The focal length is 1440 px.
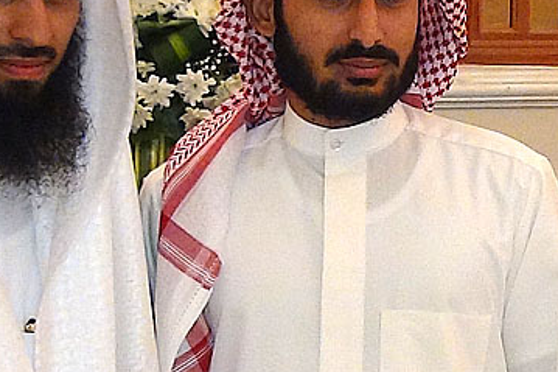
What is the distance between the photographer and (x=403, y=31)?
2.17 m

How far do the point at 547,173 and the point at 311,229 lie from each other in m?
0.37

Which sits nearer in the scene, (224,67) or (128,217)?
(128,217)

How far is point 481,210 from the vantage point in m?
2.17

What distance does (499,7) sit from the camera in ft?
13.6

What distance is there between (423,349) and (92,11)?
2.34ft

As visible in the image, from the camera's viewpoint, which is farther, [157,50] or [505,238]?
[157,50]

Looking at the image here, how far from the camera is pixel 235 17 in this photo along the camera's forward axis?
235 cm

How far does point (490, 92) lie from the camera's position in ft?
13.0

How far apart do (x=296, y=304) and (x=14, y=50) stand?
555mm

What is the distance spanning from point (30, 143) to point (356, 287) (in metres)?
0.52

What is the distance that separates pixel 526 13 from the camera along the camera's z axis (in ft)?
13.5

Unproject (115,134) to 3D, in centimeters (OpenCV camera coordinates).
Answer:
(-25, -8, 217)

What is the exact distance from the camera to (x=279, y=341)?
215 cm

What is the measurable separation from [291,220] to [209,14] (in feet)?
1.50

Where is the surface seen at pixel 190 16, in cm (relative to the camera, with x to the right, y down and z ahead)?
(-15, -29, 248)

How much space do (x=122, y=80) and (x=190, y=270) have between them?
1.00 feet

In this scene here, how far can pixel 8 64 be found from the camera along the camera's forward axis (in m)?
2.04

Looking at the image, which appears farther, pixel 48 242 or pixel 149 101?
pixel 149 101

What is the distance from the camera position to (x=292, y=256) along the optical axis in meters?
2.19

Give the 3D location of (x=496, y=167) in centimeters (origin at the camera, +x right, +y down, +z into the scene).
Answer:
(33, -3, 220)
